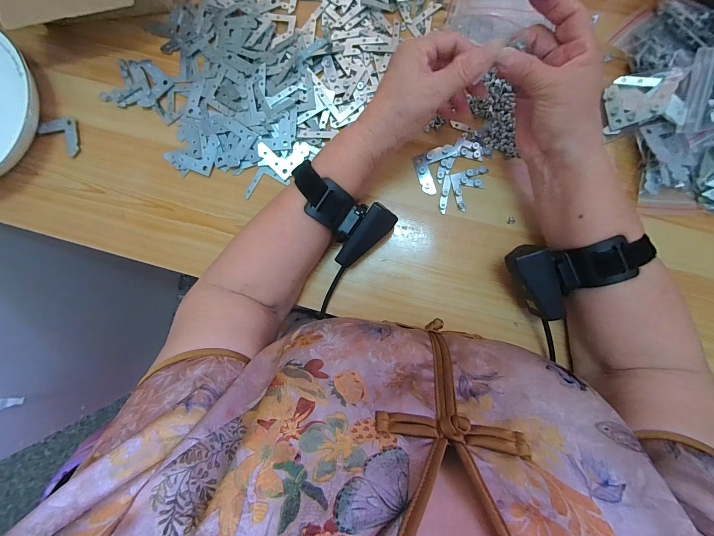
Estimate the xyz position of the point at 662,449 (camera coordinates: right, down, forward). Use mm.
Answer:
(200, 119, 203)

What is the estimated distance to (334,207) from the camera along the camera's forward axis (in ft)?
0.890

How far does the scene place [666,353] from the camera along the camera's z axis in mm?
244

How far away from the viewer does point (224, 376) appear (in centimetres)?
20.2

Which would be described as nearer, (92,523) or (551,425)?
(92,523)

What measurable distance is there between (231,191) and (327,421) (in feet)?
0.932

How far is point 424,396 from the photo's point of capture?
0.196 m

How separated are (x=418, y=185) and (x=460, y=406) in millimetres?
232

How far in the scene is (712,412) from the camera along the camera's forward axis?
224mm

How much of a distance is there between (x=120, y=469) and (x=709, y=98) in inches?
20.73

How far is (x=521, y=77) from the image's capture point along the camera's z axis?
0.244m

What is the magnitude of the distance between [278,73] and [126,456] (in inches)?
14.50

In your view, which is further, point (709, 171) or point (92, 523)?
point (709, 171)

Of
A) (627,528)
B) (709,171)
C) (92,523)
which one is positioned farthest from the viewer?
(709,171)

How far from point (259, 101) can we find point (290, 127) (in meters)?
0.046

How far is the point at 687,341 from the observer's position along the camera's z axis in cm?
24.3

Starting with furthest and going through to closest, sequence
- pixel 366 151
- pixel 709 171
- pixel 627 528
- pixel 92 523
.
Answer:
pixel 709 171 > pixel 366 151 > pixel 627 528 > pixel 92 523

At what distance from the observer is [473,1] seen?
13.36 inches

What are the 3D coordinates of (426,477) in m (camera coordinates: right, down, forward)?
(0.034, 0.103, 0.152)

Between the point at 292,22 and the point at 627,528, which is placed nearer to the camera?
the point at 627,528

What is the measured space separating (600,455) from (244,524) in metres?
0.192

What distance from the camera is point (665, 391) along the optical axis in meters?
0.233

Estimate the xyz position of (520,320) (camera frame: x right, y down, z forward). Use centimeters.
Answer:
(17.1, 5.5, 32.5)
